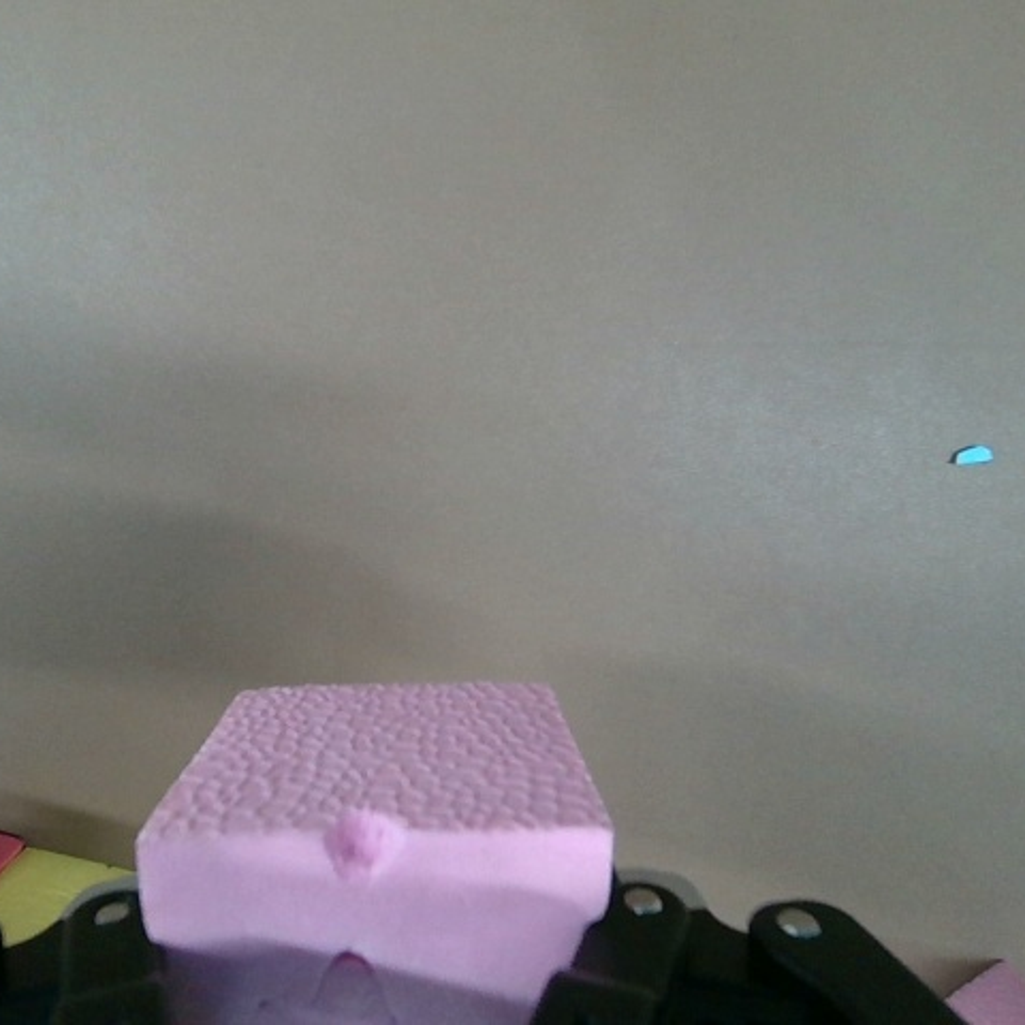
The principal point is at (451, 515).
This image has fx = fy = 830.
Operator: Suppose the camera sits at the origin with axes x right, y up, z backward. Where, in inches, is the tiny blue crumb?
Robot: 7.8, 0.9, -12.3
